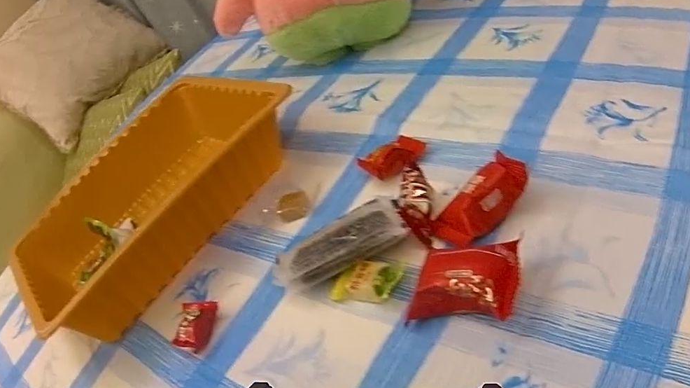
How long would a straight line from the orange plastic tray @ column 215, row 174 to the red packet @ column 479, row 279 be?
=> About 0.228 metres.
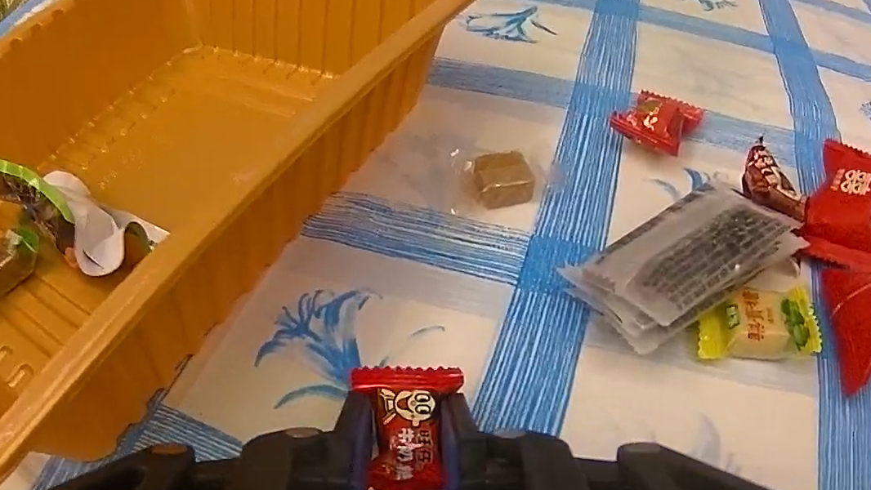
How long would a straight line from the orange plastic tray @ column 213, row 81 to the small red candy @ column 408, row 464 be?
=> About 0.249 metres.
